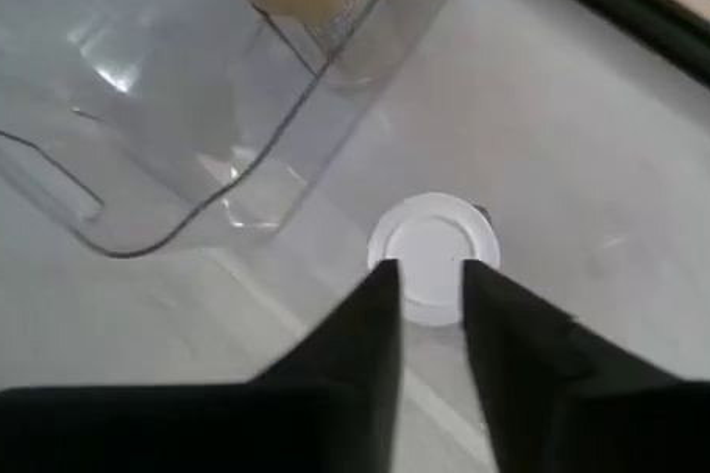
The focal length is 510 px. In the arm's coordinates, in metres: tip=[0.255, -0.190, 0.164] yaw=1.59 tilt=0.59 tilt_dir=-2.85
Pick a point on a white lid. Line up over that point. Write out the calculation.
White lid: at (433, 233)
Spot straight below the gripper: (462, 292)
Error right in the picture ~ -0.007 m
Error up in the picture ~ 0.019 m
Picture right, in the arm's axes = (cos(yaw), sin(yaw)) = (cos(1.59), sin(1.59)) = (-0.019, 1.000)
Picture up, in the arm's axes = (-sin(yaw), cos(yaw)) = (-1.000, -0.019)
Move = error right * picture right + error up * picture up = -0.007 * (-0.019, 1.000) + 0.019 * (-1.000, -0.019) = (-0.019, -0.007) m
New position = tip + move = (0.255, -0.190) + (-0.019, -0.007) = (0.236, -0.197) m
Distance to move = sqrt((-0.019)**2 + (-0.007)**2) = 0.02025 m
Lined up before the move (within 0.02 m)? 0.02025 >= 0.02, so no
